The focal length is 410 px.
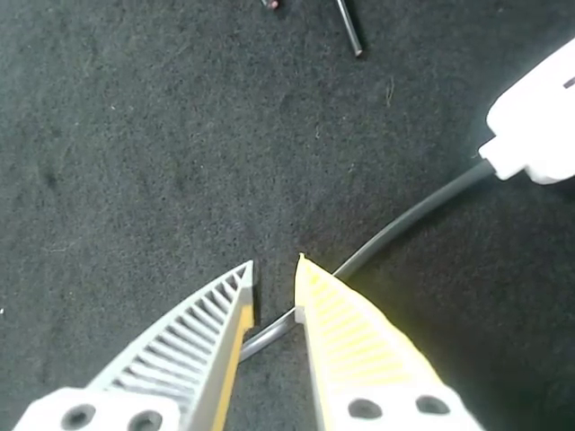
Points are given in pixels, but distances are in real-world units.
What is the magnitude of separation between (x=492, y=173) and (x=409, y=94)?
36 millimetres

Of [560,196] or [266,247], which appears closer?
[560,196]

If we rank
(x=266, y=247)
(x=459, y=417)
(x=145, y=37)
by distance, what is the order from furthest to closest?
(x=145, y=37)
(x=266, y=247)
(x=459, y=417)

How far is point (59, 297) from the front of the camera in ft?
0.56

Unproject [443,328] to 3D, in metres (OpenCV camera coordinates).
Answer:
(0.051, 0.036, 0.127)

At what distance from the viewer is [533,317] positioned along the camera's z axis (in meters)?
0.12

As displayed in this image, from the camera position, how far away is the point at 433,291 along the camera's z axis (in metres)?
0.13

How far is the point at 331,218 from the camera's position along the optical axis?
0.14m

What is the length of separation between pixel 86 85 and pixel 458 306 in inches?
6.55

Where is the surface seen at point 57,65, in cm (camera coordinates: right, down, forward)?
(-9.6, -6.3, 17.9)

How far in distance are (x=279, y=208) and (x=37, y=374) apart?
12.7cm

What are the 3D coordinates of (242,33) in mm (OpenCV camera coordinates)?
(-13, -66, 154)

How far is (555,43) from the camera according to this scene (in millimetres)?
122

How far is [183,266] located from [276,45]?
0.291 ft

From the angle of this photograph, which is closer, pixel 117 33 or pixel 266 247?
pixel 266 247

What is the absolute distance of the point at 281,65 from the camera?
0.15 m

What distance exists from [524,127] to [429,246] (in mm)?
43

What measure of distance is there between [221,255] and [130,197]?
4.6cm

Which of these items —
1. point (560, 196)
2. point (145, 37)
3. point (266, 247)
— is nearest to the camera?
point (560, 196)

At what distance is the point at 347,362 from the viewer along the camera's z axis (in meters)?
0.08

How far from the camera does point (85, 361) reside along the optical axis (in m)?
0.17

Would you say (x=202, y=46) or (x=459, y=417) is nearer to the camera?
(x=459, y=417)

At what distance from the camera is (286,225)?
0.14m
